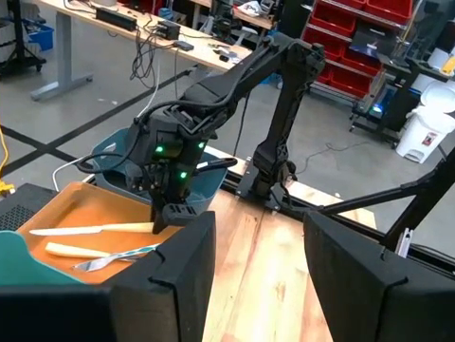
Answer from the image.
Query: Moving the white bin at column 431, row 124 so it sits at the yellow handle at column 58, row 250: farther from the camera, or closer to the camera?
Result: Closer
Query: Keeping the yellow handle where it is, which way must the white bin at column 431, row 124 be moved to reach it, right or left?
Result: Left
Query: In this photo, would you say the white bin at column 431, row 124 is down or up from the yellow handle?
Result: Up
